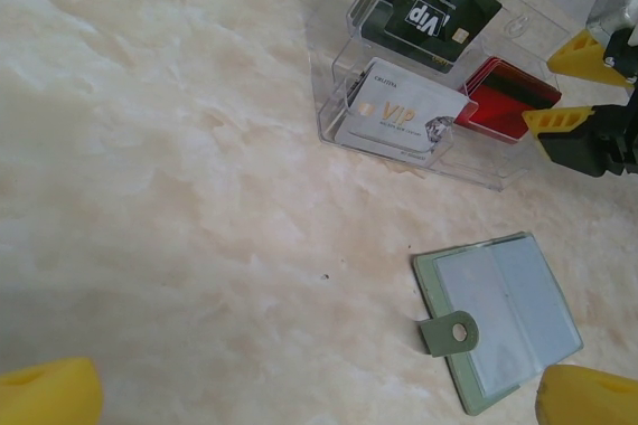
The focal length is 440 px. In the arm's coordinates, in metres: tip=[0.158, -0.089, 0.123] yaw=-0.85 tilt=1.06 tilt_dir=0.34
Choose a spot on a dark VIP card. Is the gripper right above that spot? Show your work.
Dark VIP card: at (427, 12)
Where the gripper would land: (164, 415)
Error right in the image ≈ 0.105 m
Error up in the image ≈ 0.241 m
Image right, in the arm's axes = (cos(yaw), sin(yaw)) = (cos(-0.85), sin(-0.85)) = (0.660, -0.751)
Image up, in the arm's axes = (-sin(yaw), cos(yaw)) = (0.751, 0.660)
Move = error right * image right + error up * image up = 0.105 * (0.660, -0.751) + 0.241 * (0.751, 0.660) = (0.250, 0.080) m
New position = tip + move = (0.158, -0.089) + (0.250, 0.080) = (0.408, -0.009) m
Length of the move = sqrt(0.250^2 + 0.080^2) = 0.262 m
Lined up (within 0.02 m)? 0.262 >= 0.02, so no
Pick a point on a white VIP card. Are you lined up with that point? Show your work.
White VIP card: at (401, 113)
Where the gripper would land: (164, 415)
Error right in the image ≈ 0.117 m
Error up in the image ≈ 0.193 m
Image right, in the arm's axes = (cos(yaw), sin(yaw)) = (cos(-0.85), sin(-0.85)) = (0.660, -0.751)
Image up, in the arm's axes = (-sin(yaw), cos(yaw)) = (0.751, 0.660)
Move = error right * image right + error up * image up = 0.117 * (0.660, -0.751) + 0.193 * (0.751, 0.660) = (0.222, 0.040) m
New position = tip + move = (0.158, -0.089) + (0.222, 0.040) = (0.380, -0.049) m
Length of the move = sqrt(0.222^2 + 0.040^2) = 0.226 m
Lined up (within 0.02 m)? 0.226 >= 0.02, so no
